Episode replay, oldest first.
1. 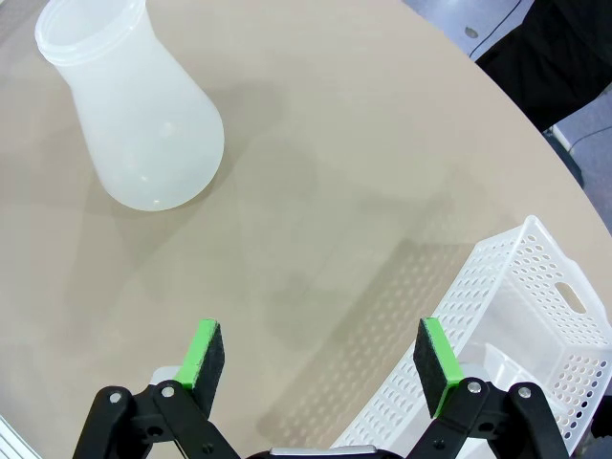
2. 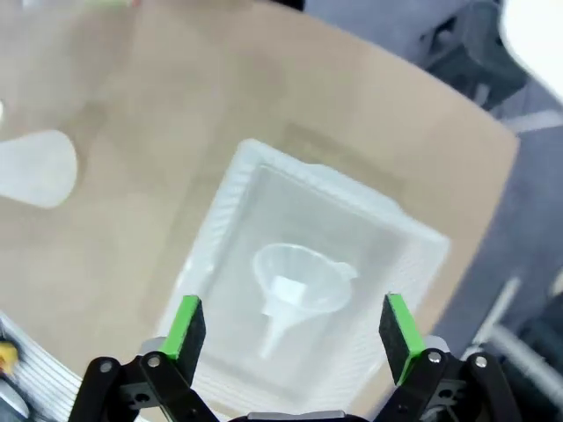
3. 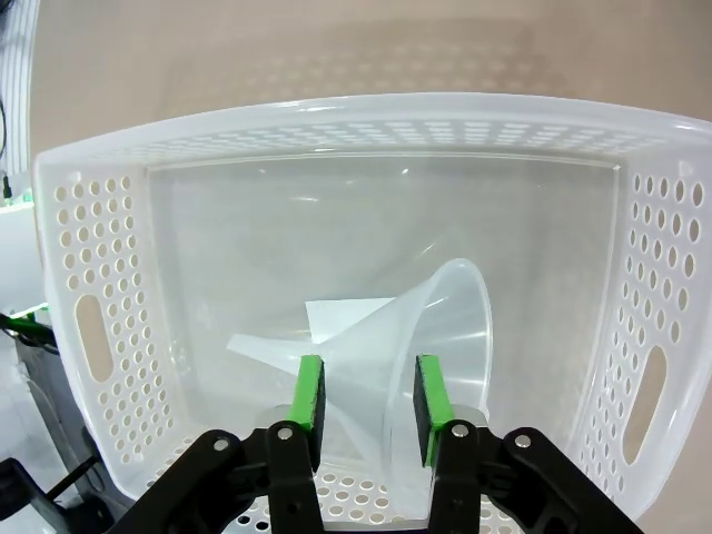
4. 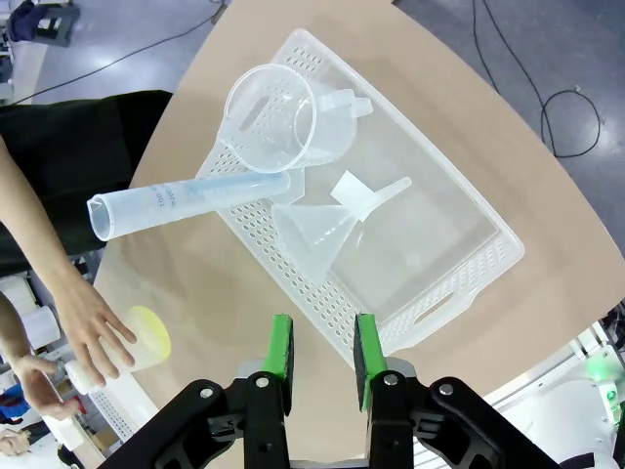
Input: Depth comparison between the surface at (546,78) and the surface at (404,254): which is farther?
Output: Probably the surface at (546,78).
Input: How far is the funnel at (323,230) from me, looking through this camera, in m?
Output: The depth is 0.415 metres.
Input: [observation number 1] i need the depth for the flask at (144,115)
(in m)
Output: Its depth is about 0.158 metres.
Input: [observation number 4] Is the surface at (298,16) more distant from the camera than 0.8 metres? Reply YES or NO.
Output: NO
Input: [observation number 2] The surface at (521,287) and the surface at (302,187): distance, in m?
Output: Close to 1.429 metres.
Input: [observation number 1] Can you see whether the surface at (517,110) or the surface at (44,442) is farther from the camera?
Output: the surface at (517,110)
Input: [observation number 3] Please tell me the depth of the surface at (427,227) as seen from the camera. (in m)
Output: Looks like 0.192 metres.
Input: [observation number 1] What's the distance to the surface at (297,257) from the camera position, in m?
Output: Close to 0.268 metres.
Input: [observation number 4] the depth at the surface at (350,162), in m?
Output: It's roughly 0.390 metres from the lens.
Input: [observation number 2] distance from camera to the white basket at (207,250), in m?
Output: Maybe 0.309 metres.
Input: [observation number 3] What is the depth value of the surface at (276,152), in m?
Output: It's about 0.197 metres away.
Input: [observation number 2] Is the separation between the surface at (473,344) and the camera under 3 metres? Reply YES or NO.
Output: YES
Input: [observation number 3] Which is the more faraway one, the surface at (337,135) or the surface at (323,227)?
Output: The surface at (323,227) is farther.
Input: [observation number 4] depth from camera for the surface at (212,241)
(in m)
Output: Roughly 0.514 metres.
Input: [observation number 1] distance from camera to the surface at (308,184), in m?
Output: 0.278 metres or so.
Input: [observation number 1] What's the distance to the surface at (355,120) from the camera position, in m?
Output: 0.294 metres, roughly.
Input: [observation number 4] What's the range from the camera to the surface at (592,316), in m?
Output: 0.297 metres from the camera.
